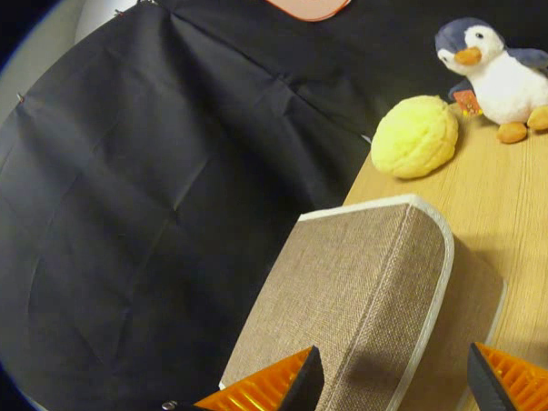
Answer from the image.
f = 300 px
### What depth would a depth sensor at the camera report for the brown fabric storage box near (353, 291), in centimetres? Round it.
Around 19 centimeters.

### Which is at less depth: pixel (410, 175) or pixel (260, 398)?
Pixel (260, 398) is closer to the camera.

### Is the yellow bun-shaped toy near (414, 136) further back in the scene than pixel (492, 175)? Return a boolean.
true

